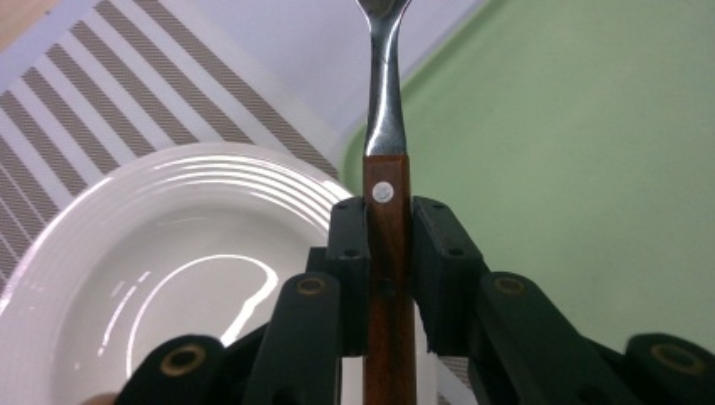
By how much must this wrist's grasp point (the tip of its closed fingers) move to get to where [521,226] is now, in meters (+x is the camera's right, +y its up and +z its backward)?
(0.076, -0.006, -0.078)

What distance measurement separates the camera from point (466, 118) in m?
0.21

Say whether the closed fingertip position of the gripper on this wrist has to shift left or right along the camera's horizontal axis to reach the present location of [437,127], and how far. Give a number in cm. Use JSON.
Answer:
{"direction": "right", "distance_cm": 3.6}

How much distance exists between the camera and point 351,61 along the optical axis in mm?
226

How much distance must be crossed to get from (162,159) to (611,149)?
0.779 ft

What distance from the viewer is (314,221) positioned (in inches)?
6.98

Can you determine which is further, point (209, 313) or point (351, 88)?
point (351, 88)

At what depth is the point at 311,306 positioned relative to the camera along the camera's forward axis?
6.3 centimetres

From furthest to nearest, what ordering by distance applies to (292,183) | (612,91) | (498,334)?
(612,91), (292,183), (498,334)

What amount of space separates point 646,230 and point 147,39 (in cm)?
32.1

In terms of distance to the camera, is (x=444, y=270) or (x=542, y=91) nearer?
(x=444, y=270)

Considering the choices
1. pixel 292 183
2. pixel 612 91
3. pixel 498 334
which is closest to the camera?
pixel 498 334

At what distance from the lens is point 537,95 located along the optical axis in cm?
20.6

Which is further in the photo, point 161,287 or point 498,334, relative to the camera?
point 161,287

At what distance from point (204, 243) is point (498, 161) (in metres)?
0.17

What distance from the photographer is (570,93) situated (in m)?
0.20

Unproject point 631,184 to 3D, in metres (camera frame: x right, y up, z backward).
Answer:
(0.144, 0.009, -0.189)

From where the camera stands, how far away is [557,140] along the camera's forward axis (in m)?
0.20

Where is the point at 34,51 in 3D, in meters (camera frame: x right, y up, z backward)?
(-0.226, 0.106, -0.255)

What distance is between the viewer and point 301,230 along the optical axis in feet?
0.60

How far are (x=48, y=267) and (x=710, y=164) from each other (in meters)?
0.35

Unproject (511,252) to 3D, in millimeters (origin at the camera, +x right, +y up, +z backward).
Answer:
(80, -26, -188)

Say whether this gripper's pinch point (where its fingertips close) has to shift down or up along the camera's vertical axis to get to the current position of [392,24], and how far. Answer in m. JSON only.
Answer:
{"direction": "up", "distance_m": 0.056}

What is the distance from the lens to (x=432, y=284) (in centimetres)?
7.6

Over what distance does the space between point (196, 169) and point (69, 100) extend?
13.0cm

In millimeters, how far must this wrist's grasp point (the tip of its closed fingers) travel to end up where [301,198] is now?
77
